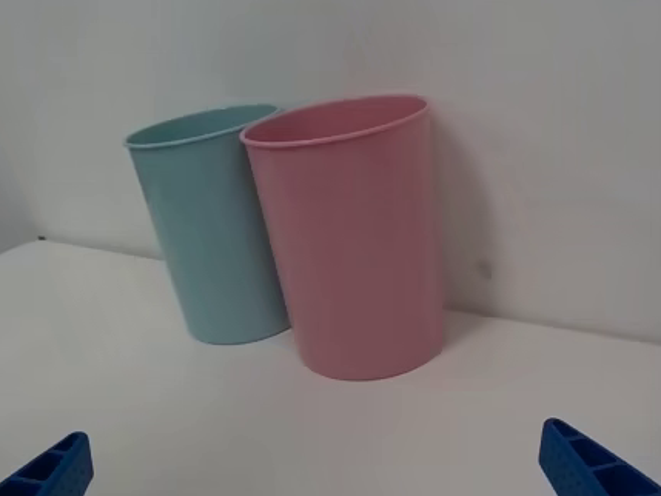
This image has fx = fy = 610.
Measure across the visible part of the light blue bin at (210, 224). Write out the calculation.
True size ≈ 26.2 cm
Edge pixels: (200, 113), (212, 344)
Size in pixels = sqrt((212 - 200)^2 + (344 - 113)^2) = 231 px
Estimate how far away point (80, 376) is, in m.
0.64
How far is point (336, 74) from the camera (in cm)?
59.0
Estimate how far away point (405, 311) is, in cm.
51.9
